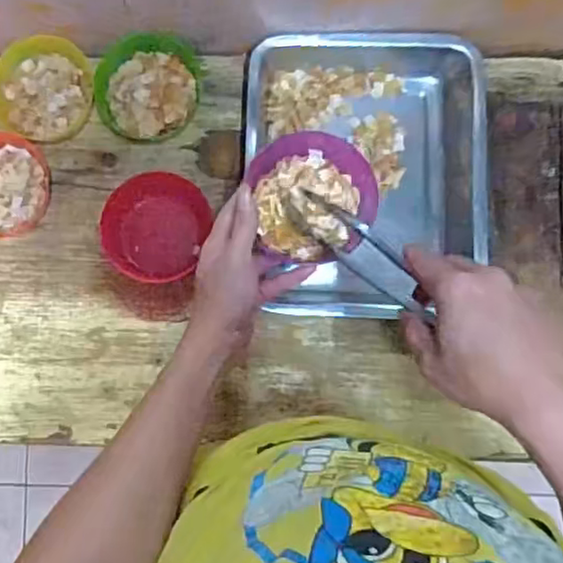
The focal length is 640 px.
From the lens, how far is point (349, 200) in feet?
1.950

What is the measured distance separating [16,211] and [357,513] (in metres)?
0.494

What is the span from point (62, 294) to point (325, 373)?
29.9 centimetres

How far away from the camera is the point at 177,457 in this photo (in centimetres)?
45.5

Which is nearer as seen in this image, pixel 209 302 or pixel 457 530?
pixel 457 530

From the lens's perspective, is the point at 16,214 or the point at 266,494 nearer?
the point at 266,494

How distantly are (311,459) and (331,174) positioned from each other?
0.274m

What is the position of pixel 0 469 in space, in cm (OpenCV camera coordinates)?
(-67.3, 45.2, 144.0)

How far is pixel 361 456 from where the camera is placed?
0.412 meters

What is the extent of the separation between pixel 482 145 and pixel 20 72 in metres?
0.508

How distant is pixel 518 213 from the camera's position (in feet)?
2.420

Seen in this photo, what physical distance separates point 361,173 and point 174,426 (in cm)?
28.1

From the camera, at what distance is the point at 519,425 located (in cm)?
39.7

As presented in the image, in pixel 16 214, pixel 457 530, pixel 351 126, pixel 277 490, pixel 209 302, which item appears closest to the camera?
pixel 457 530

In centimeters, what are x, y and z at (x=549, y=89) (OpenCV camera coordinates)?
(28.8, -21.2, 76.1)

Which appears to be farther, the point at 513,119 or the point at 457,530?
the point at 513,119

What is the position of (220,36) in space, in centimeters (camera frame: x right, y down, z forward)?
(-6.7, -26.1, 67.4)

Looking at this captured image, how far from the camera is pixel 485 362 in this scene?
406 millimetres

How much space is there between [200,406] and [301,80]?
0.411 meters

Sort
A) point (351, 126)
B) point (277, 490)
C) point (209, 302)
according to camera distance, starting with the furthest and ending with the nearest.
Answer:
point (351, 126)
point (209, 302)
point (277, 490)

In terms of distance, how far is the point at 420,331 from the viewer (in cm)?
47.4

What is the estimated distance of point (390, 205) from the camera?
70.6cm

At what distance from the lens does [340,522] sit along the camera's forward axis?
330 millimetres
